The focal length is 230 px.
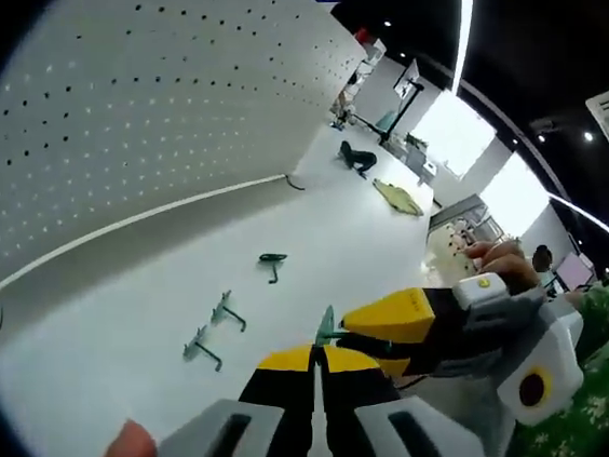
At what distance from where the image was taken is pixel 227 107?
276mm

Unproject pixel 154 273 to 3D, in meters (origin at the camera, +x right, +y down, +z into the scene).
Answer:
(-0.190, 0.055, 0.241)

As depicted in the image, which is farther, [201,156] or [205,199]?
[205,199]

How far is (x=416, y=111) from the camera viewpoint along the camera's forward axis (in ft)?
14.682

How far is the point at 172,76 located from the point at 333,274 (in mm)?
386

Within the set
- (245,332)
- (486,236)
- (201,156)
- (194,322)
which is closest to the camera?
(194,322)

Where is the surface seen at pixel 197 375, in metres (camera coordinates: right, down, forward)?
(-0.116, 0.152, 0.184)

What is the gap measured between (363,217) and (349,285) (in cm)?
27.4

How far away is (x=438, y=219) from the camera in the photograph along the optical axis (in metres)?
1.041

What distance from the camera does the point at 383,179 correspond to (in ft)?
3.353

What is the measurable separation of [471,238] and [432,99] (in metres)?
3.439

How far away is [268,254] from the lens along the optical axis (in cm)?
34.0

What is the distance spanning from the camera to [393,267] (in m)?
0.514

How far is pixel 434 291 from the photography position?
11.3 centimetres

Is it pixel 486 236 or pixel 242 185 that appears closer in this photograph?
pixel 242 185

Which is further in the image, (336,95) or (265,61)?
(336,95)

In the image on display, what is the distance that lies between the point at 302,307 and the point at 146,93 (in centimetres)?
34.2

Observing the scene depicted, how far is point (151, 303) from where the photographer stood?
0.213 meters

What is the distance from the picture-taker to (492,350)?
99 mm

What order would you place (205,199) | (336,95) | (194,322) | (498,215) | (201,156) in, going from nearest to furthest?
1. (194,322)
2. (201,156)
3. (205,199)
4. (336,95)
5. (498,215)

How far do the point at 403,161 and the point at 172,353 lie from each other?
320.9 centimetres

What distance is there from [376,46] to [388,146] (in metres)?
2.694

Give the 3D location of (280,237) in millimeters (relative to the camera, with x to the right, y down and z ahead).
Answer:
(-43, 15, 404)
